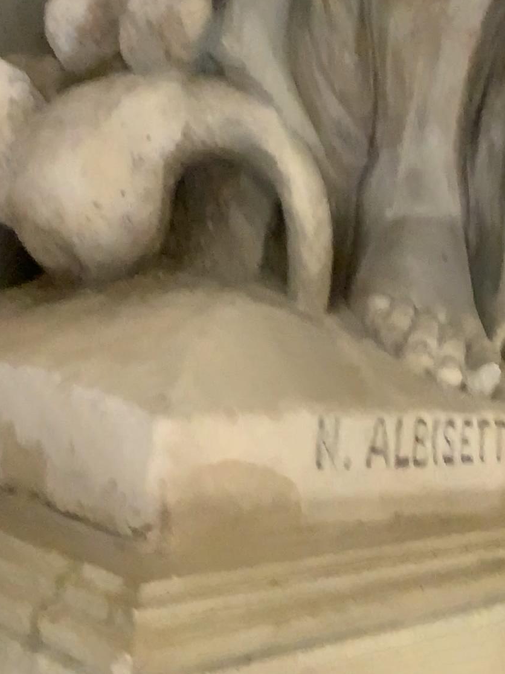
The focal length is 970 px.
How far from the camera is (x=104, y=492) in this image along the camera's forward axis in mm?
971

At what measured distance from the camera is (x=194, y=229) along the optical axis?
4.88 feet

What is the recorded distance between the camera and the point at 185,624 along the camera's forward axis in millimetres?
839

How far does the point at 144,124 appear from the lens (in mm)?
1327

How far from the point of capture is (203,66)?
137 centimetres

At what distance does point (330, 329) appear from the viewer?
133cm

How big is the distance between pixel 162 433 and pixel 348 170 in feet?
2.54

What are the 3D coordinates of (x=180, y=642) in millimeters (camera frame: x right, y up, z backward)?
(-58, -252, -831)

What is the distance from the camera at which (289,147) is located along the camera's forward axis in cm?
133

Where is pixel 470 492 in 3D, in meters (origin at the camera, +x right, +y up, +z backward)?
(0.28, -0.20, -1.25)

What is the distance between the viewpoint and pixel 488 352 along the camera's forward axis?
134 cm

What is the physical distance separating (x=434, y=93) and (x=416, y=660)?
77 centimetres

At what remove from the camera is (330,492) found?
1081 mm

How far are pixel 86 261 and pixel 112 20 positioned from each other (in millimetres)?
341

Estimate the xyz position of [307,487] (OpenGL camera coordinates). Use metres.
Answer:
(0.06, -0.16, -1.06)
